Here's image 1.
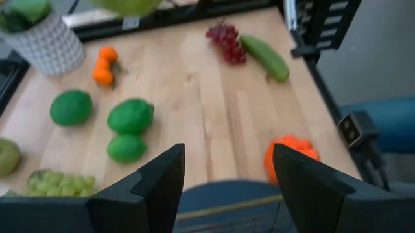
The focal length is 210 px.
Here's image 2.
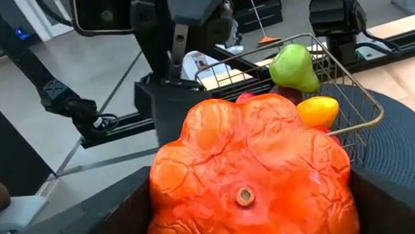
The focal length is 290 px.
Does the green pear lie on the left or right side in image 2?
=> right
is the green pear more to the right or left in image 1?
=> left
